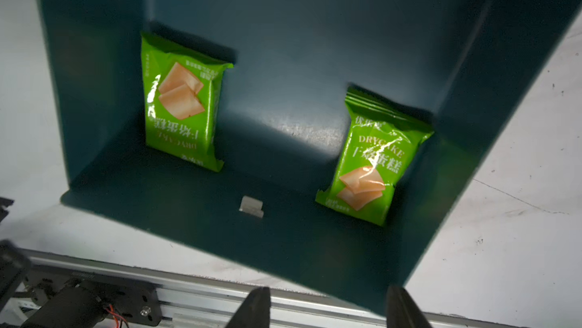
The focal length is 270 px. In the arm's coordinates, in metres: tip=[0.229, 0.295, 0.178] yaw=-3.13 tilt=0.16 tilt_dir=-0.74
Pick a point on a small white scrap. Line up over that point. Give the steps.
Small white scrap: pixel (251, 206)
Spot straight below the gripper: (348, 170)
Gap right in the image ≈ -0.071 m
Gap up in the image ≈ -0.027 m
Image right, in the arm's axes = (cos(yaw), sin(yaw)) = (cos(-3.13), sin(-3.13)) = (-1.000, -0.012)
Image up, in the arm's axes = (-sin(yaw), cos(yaw)) = (0.012, -1.000)
Move = gap right * image right + gap up * image up = -0.071 * (-1.000, -0.012) + (-0.027) * (0.012, -1.000) = (0.071, 0.028) m
New position = tip + move = (0.229, 0.295) + (0.071, 0.028) = (0.300, 0.323) m
Length of the move = sqrt(0.071^2 + 0.028^2) = 0.076 m
Lined up already (within 0.02 m)? 0.076 >= 0.02, so no
